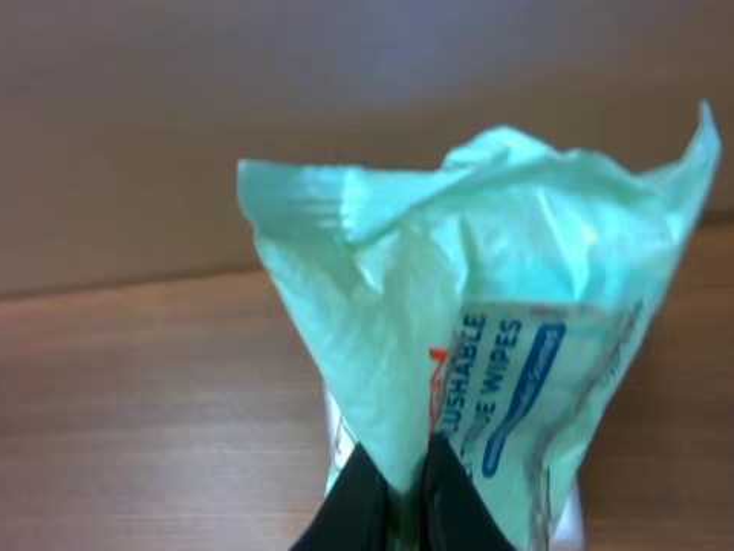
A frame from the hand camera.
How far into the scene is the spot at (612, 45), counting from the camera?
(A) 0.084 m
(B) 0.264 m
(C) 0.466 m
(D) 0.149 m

(D) 0.149 m

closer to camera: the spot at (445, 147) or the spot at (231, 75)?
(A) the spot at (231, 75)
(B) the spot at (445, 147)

(A) the spot at (231, 75)

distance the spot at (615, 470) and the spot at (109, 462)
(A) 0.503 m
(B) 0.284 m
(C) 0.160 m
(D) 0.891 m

(B) 0.284 m

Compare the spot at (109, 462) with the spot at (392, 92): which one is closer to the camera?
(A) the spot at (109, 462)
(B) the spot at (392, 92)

(B) the spot at (392, 92)

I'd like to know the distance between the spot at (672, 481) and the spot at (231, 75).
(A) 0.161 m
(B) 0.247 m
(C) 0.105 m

(B) 0.247 m

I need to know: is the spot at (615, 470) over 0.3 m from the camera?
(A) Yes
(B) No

(B) No

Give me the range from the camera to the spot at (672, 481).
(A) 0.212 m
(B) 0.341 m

(A) 0.212 m

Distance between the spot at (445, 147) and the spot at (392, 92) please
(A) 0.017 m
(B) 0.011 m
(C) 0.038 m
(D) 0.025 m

(C) 0.038 m

